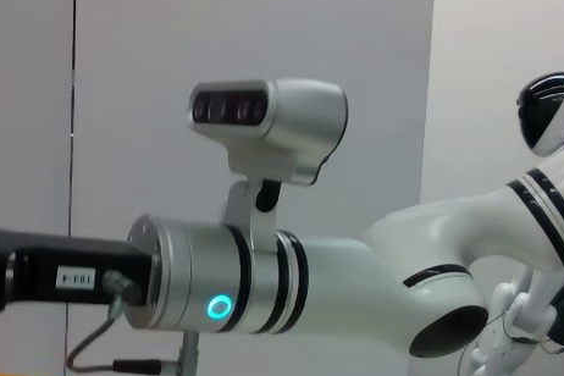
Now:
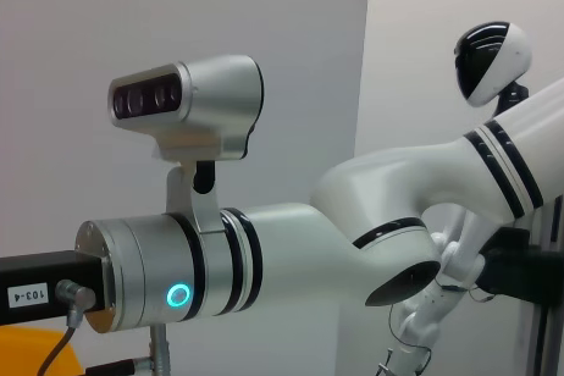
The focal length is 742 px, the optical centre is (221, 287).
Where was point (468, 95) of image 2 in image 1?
[532, 146]
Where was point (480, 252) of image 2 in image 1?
[551, 303]
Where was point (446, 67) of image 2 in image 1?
[509, 118]
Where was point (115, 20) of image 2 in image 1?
[184, 94]
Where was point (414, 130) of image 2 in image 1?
[478, 180]
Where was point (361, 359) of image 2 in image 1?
out of view
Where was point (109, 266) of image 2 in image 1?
moved
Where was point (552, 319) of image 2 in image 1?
out of view
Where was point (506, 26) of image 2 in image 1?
out of view
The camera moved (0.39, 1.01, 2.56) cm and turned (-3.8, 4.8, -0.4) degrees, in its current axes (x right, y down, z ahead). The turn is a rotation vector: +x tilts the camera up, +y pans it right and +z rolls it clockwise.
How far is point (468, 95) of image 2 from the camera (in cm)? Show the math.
Match in image 1: (532, 146)
Lens distortion: small
Corrected for the turn = (532, 146) rotated by (3.8, -4.8, 0.4) degrees = (466, 101)
Parallax in y = 101 - 95 = 6 px, too small to triangulate
Estimated depth ≈ 201.0 cm
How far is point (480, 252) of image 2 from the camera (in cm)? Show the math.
Match in image 1: (551, 303)
Lens distortion: small
Corrected for the turn = (551, 303) rotated by (3.8, -4.8, 0.4) degrees = (479, 256)
Parallax in y = 256 - 252 = 4 px, too small to triangulate
Estimated depth ≈ 195.3 cm
